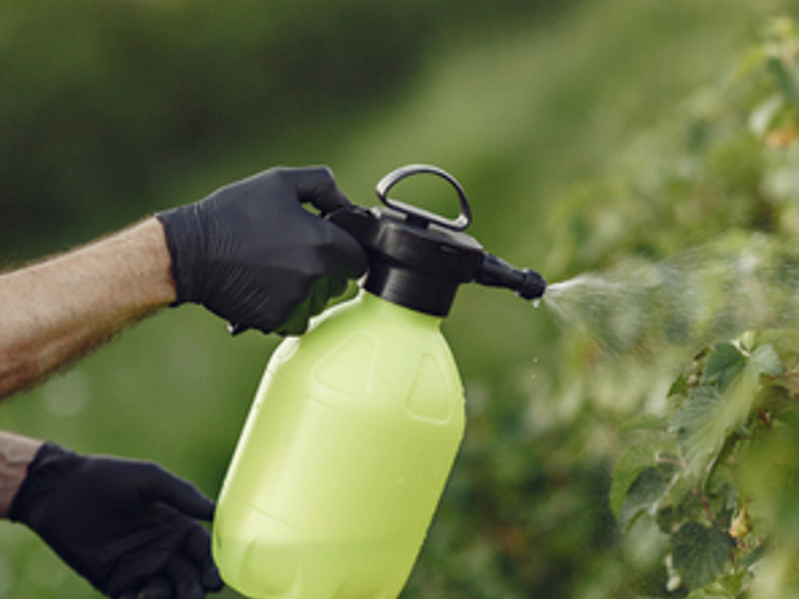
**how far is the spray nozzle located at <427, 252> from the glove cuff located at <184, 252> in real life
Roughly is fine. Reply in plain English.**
Roughly 154 mm in a straight line.

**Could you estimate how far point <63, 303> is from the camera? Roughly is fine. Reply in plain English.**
Estimated at 958 mm.

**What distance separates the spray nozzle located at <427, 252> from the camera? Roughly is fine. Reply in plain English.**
That's 1010 mm.

